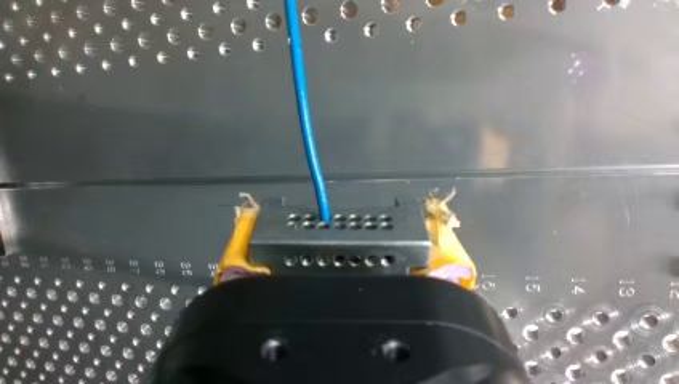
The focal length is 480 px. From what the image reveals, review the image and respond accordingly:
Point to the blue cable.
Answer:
(306,104)

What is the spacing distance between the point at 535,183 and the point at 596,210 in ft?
0.094

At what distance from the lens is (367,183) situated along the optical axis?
0.250 meters

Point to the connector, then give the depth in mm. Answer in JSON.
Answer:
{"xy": [341, 240], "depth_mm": 108}

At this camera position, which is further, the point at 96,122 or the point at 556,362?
the point at 96,122

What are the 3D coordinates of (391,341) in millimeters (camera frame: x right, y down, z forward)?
(8, 22, 73)

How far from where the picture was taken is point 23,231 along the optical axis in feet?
1.123

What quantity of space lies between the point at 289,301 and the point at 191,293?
0.248 metres

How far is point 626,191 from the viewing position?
212 mm

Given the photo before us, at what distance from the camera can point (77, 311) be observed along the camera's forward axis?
0.345 metres

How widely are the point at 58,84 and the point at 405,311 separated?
0.982 ft

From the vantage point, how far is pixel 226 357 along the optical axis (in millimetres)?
71

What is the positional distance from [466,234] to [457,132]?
52 mm

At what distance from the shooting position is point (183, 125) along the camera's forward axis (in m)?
0.277

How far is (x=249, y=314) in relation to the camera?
0.078 m

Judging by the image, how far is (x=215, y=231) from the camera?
0.289m

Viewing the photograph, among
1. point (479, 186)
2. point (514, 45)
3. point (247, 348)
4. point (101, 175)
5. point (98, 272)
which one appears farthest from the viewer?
point (98, 272)

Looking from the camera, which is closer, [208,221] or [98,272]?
[208,221]

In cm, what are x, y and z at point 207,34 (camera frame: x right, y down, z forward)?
(-7.0, -8.8, 25.9)
